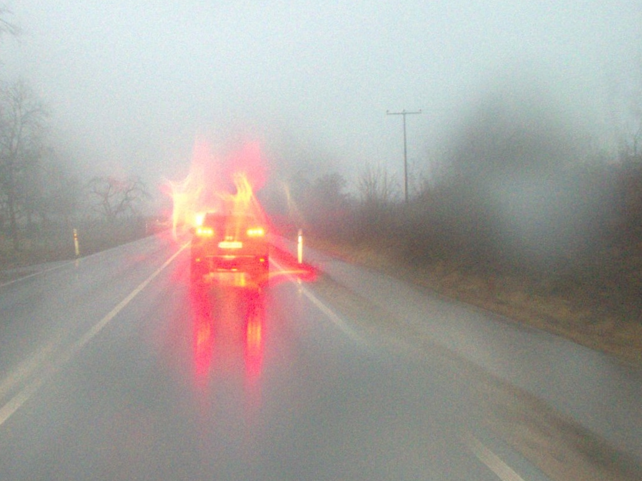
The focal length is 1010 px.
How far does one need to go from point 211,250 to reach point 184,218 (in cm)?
86

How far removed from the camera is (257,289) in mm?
21236

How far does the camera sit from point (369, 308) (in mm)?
18392

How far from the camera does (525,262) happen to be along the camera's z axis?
23.4m

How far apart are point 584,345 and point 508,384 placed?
445 cm

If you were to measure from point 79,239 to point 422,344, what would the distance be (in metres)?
30.4

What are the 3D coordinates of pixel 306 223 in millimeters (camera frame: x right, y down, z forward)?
(-469, -527, 32558)

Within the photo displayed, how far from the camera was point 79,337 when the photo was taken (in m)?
12.3

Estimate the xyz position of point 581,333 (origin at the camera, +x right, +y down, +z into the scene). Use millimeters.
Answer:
(3750, 1283, 14927)

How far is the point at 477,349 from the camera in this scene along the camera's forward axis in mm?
13536

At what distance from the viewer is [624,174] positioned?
16689 mm

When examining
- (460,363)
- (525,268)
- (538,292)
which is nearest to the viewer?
(460,363)

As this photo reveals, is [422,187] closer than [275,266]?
No

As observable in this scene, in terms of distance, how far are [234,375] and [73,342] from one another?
1012 cm

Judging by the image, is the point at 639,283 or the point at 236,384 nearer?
the point at 639,283

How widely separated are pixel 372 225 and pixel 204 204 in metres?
23.6

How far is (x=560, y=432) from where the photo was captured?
8.05 meters

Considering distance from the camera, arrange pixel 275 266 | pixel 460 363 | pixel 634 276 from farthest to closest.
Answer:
pixel 275 266, pixel 634 276, pixel 460 363

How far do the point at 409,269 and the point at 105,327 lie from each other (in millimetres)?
19692

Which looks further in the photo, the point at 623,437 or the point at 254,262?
the point at 254,262

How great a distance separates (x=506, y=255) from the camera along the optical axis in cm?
2549

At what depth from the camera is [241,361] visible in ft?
69.3

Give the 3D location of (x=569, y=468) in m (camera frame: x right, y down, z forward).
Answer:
(1.60, 1.41, 6.67)
